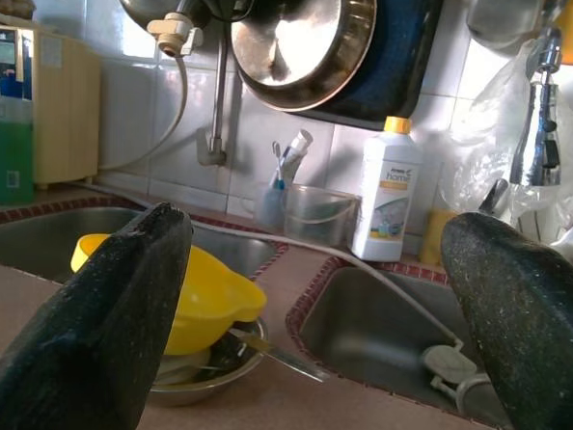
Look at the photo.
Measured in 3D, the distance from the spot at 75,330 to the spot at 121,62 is 86.6cm.
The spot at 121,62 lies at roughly 79.1cm from the camera.
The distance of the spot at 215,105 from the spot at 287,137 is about 14.8cm.
